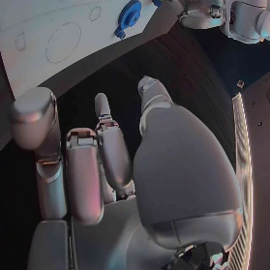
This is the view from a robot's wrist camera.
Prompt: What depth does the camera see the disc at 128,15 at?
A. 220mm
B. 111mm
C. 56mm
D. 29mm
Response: A. 220mm

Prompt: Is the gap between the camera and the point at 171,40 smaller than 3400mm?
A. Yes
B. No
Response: A. Yes

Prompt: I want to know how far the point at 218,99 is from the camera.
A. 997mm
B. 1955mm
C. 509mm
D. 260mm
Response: B. 1955mm

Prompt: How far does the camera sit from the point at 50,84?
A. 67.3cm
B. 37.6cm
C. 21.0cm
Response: C. 21.0cm

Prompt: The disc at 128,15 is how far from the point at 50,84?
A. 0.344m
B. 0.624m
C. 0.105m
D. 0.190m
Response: D. 0.190m

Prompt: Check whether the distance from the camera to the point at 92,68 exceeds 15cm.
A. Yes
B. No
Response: A. Yes

